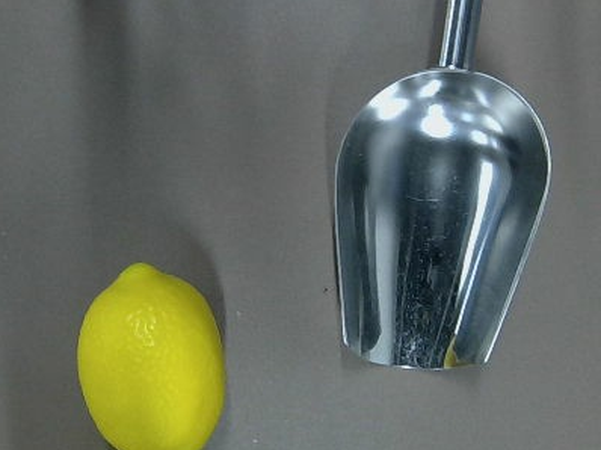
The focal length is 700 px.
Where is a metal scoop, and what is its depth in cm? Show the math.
Position in the image: (441, 160)
Edge pixels: (380, 92), (546, 147)
Apparent size = sqrt((546 - 380)^2 + (147 - 92)^2) = 175 px
Physical size: about 7.9 cm
Distance = focal length * physical size / apparent size = 700 * 7.9 / 175 = 31.6 cm
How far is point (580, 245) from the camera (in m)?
0.35
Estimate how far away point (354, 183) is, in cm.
32.7
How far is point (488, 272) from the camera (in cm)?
32.6
